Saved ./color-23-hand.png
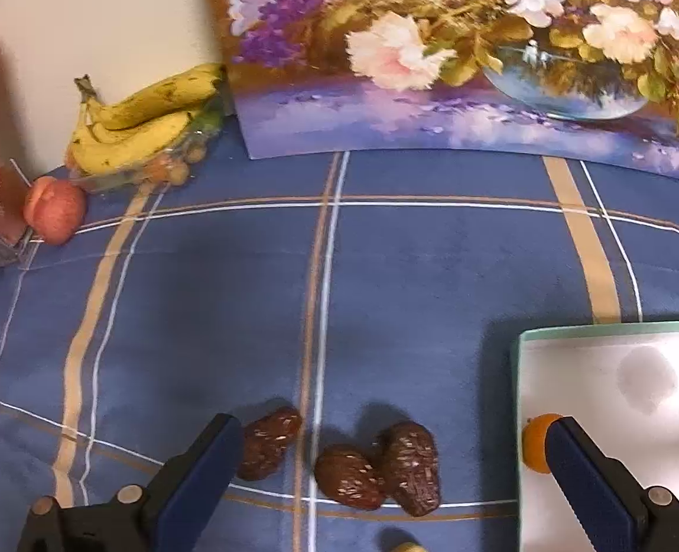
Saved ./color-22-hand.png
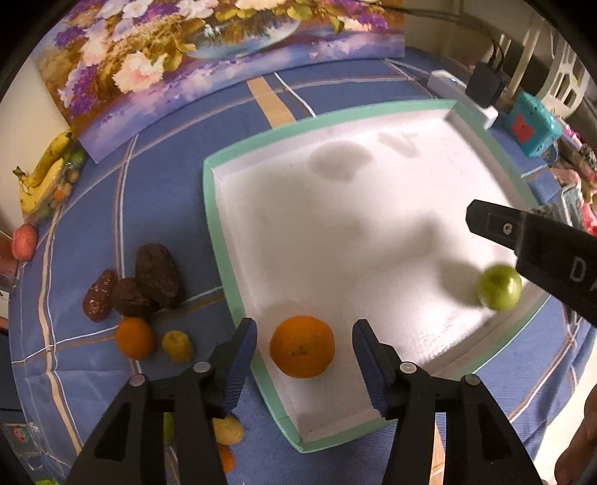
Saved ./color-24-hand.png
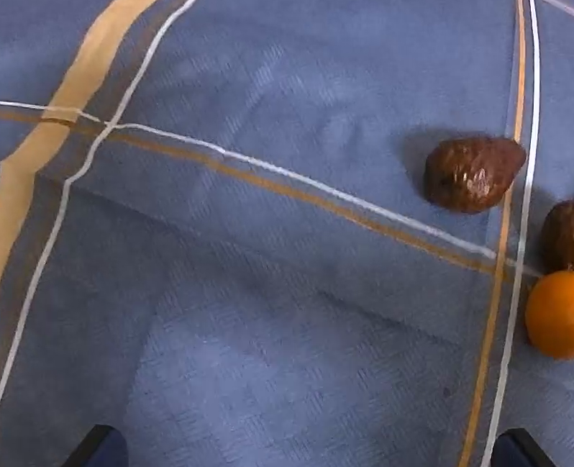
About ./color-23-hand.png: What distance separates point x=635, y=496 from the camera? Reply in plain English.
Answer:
Roughly 49 millimeters.
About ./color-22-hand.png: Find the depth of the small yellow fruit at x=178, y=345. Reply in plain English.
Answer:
About 141 millimeters.
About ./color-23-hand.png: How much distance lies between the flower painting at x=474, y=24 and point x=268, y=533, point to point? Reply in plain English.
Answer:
I'd say 397 millimeters.
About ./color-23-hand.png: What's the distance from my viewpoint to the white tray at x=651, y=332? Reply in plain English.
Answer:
180 millimeters or so.
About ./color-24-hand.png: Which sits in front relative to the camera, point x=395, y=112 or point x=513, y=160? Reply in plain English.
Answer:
I'd say point x=513, y=160.
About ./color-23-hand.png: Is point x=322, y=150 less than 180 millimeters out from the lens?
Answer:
No.
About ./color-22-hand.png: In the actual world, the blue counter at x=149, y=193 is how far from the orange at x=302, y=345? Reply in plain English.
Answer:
They're about 220 millimeters apart.
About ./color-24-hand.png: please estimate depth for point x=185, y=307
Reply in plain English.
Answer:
About 164 millimeters from the camera.
